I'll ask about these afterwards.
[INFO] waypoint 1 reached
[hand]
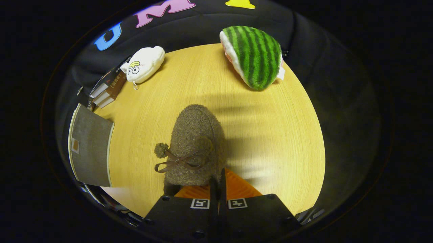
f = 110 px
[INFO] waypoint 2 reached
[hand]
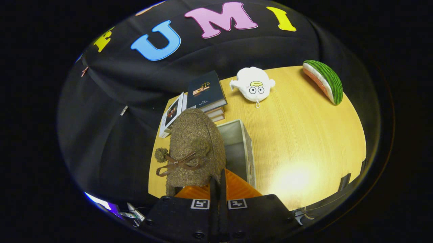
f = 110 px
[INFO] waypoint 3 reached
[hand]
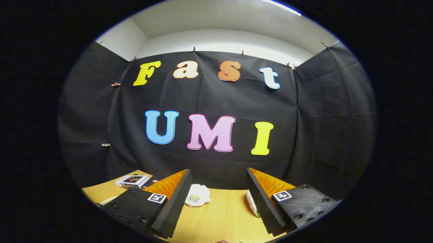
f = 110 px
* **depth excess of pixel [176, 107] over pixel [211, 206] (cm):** 38
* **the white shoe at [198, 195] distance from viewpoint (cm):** 50
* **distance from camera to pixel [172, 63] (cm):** 88
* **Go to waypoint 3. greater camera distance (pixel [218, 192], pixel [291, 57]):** pixel [291, 57]
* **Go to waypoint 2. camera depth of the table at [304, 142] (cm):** 30
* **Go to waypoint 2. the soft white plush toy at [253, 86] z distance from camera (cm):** 42
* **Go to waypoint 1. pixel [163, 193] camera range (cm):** 16
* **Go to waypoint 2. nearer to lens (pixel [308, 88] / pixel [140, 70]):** pixel [308, 88]
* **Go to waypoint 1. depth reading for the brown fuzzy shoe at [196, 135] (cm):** 13
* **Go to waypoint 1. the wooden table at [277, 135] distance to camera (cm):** 18
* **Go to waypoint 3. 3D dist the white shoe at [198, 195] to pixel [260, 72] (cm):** 124
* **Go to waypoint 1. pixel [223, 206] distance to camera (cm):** 6
